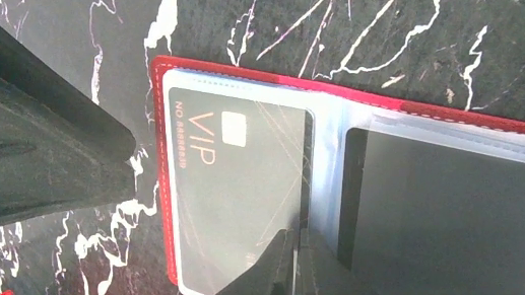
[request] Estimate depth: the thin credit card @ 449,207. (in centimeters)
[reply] 11.0 centimeters.
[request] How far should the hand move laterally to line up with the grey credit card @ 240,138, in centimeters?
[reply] 1.9 centimeters left.
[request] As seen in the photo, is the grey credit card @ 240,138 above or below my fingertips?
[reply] Above.
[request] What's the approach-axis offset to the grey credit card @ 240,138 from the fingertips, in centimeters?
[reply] 2.5 centimeters.
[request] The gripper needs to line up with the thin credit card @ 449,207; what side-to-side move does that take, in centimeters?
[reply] 3.9 centimeters right.
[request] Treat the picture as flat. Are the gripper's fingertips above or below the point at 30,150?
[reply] Below.
